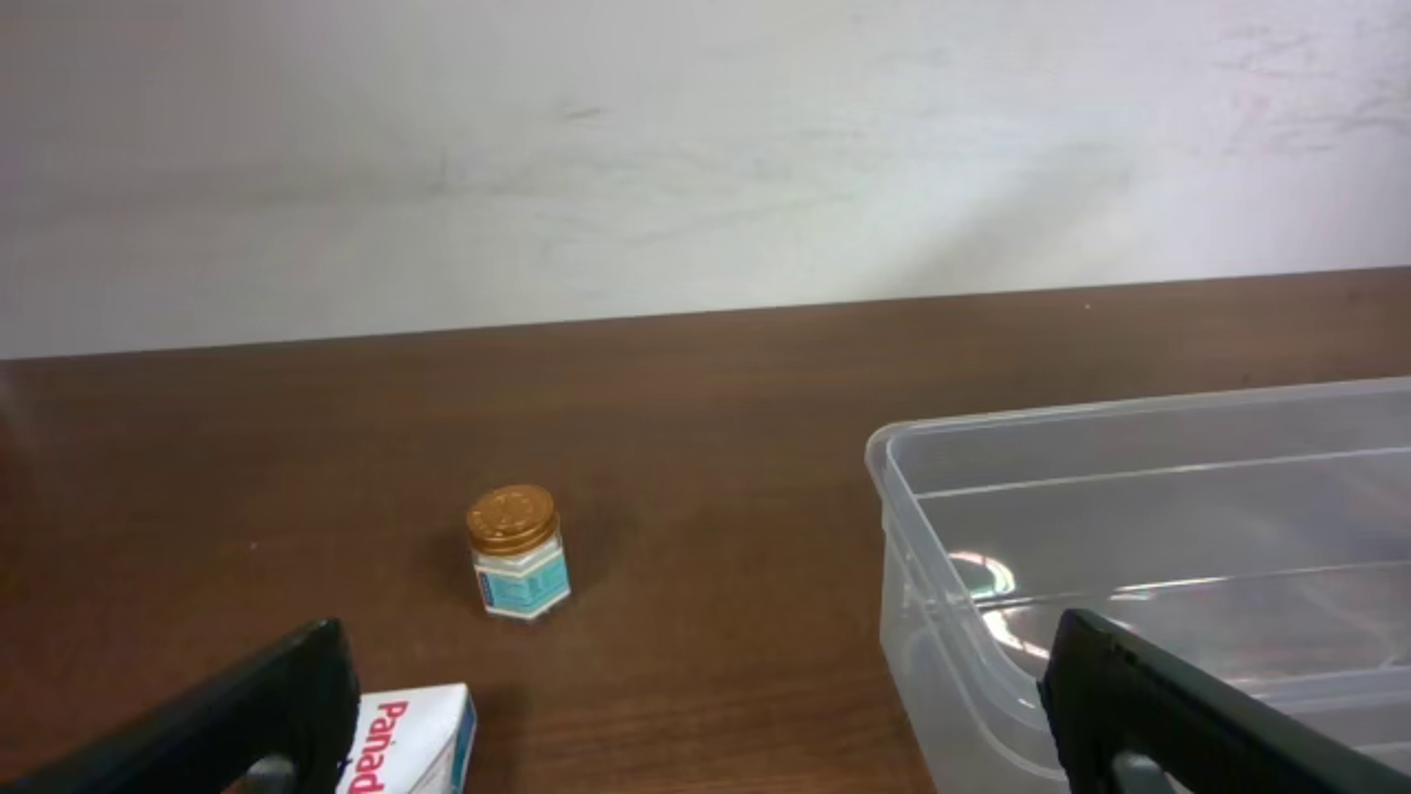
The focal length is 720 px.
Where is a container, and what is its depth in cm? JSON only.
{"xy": [512, 519], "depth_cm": 30.8}
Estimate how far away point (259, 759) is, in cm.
7.6
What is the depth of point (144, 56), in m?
0.503
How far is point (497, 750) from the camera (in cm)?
26.9
